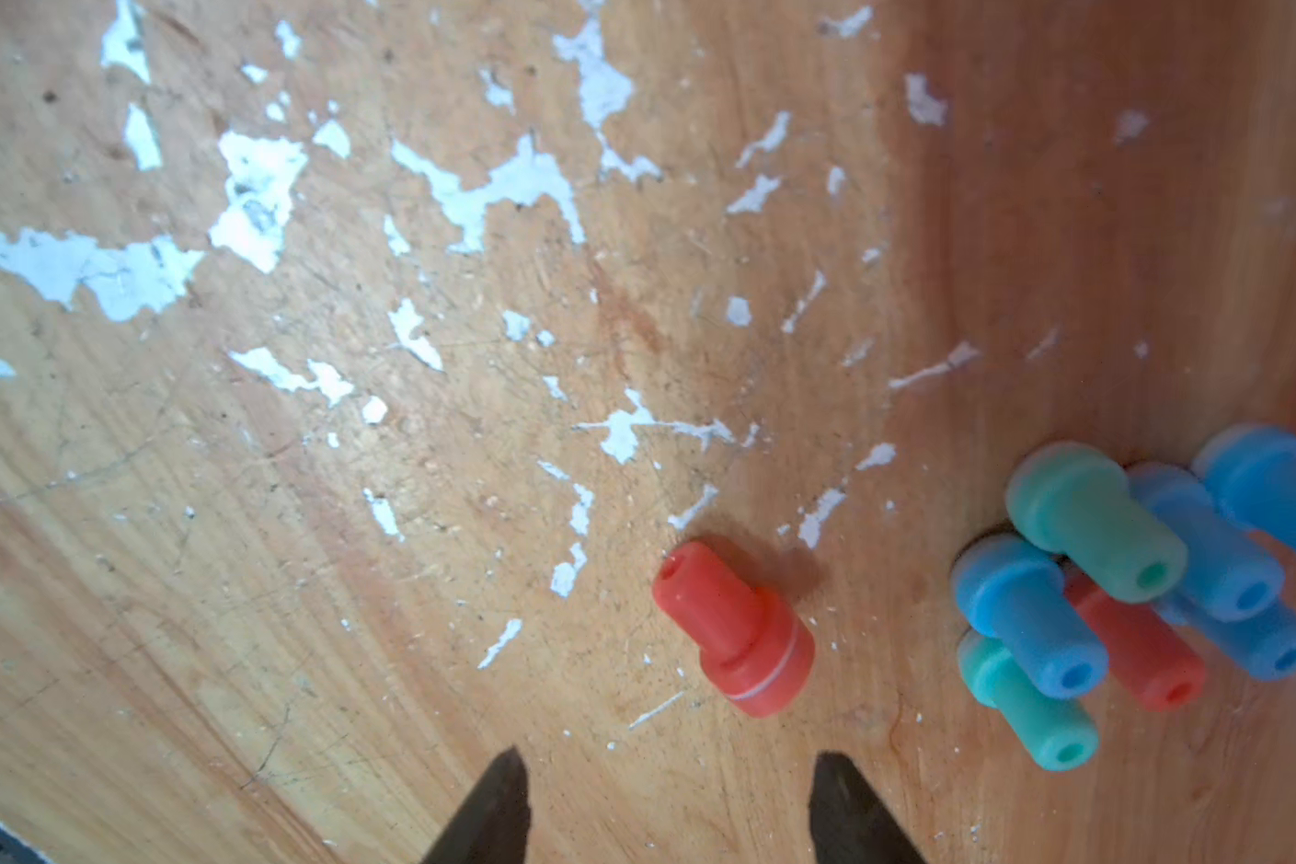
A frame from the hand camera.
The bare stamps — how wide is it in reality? 2.2 cm.
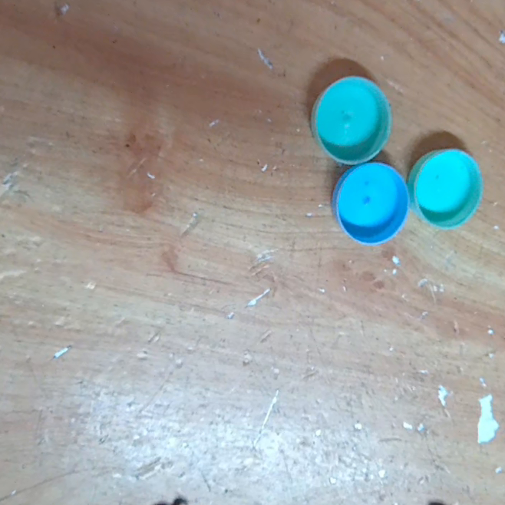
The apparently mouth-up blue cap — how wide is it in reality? 2.7 cm.
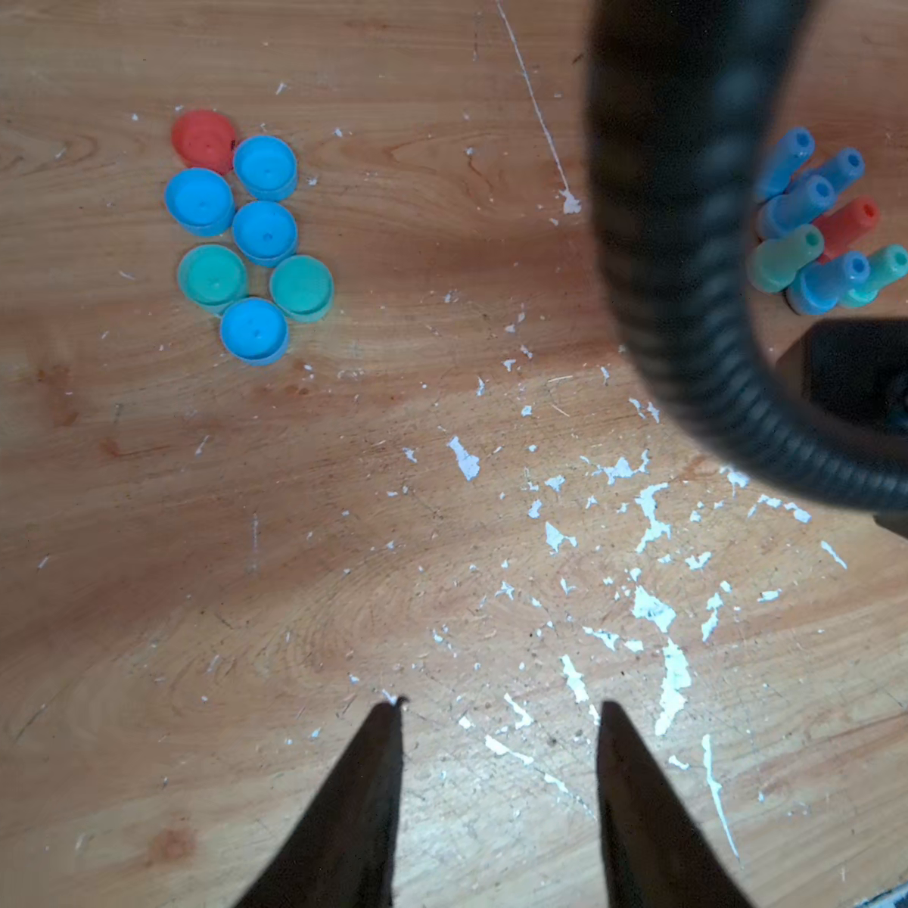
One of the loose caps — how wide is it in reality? 2.6 cm.
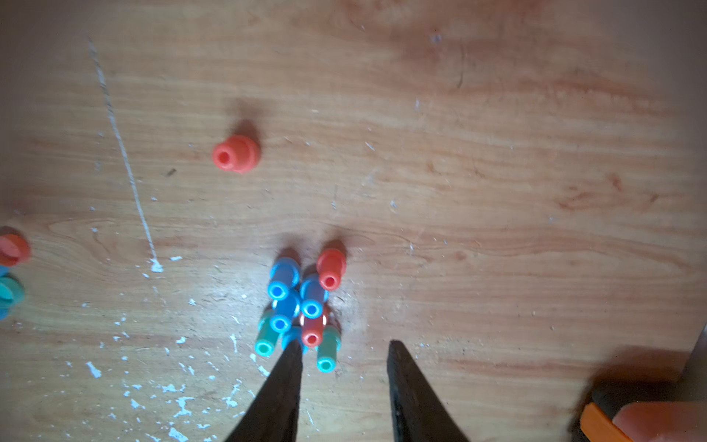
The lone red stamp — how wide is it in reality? 3.5 cm.
